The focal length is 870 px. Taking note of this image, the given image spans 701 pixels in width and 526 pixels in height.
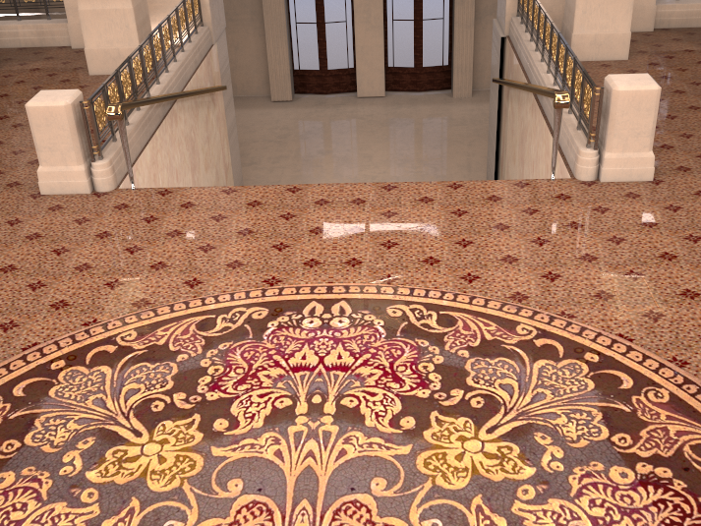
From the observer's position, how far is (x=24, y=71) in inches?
445

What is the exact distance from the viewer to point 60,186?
25.2ft

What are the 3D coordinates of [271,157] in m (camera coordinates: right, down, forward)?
(-1.48, -1.97, 16.54)

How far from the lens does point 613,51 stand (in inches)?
418

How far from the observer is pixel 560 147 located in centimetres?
819

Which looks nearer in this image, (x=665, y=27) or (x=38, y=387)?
(x=38, y=387)

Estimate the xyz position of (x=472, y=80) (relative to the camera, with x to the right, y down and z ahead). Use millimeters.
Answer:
(2644, -3943, 19042)

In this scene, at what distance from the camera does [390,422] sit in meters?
4.71

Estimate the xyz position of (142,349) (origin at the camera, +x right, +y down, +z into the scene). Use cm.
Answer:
(-132, 55, 547)

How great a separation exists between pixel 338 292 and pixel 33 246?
255cm

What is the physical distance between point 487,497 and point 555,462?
45 centimetres

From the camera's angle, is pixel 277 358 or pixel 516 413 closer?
pixel 516 413

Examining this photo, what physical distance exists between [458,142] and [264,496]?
13.3 meters

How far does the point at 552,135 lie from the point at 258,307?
157 inches

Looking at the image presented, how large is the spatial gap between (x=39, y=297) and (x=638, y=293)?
4123 mm

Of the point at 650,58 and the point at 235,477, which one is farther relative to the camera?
the point at 650,58

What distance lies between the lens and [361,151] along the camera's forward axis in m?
16.6

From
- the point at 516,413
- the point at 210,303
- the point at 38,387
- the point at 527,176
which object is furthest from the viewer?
the point at 527,176

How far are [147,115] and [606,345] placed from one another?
5.48 meters

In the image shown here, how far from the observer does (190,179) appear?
10475mm

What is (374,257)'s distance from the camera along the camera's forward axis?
6.42 meters

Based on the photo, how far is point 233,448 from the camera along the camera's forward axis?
4.57 metres

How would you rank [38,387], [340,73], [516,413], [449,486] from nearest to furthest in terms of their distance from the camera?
[449,486], [516,413], [38,387], [340,73]
